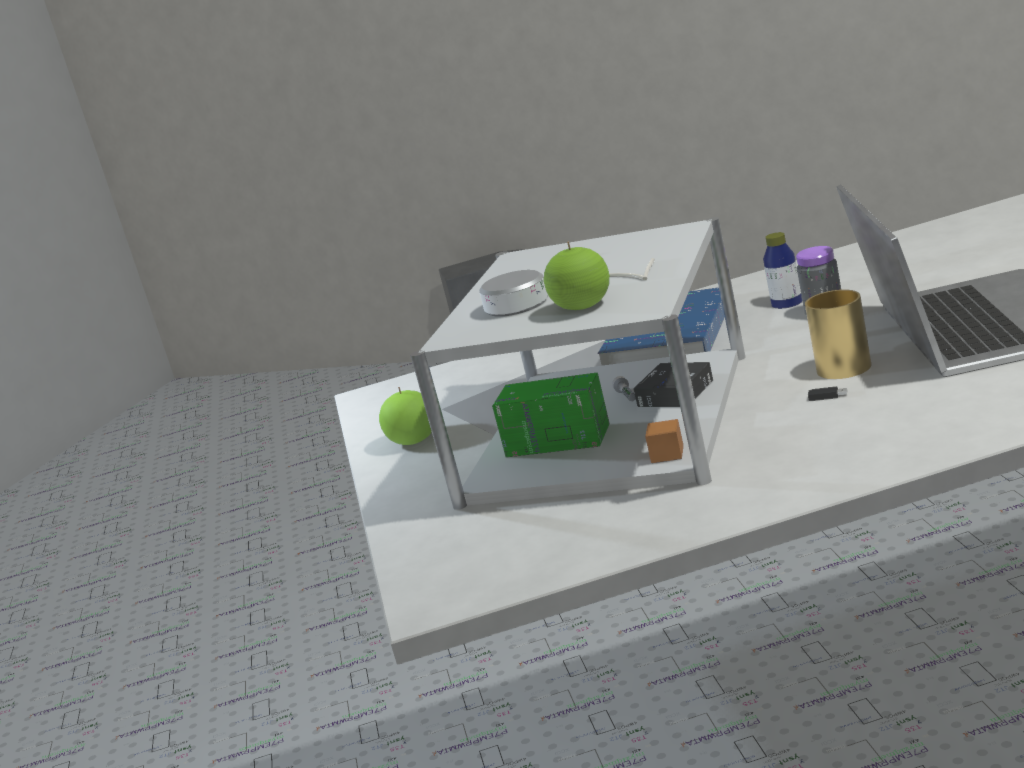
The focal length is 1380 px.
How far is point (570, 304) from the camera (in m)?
1.687
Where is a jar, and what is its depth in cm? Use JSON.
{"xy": [817, 272], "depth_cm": 206.7}
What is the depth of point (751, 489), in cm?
162.7
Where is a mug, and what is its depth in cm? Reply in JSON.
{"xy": [838, 334], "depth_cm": 184.7}
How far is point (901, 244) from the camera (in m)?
2.344
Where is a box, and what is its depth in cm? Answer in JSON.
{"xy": [551, 415], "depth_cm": 180.7}
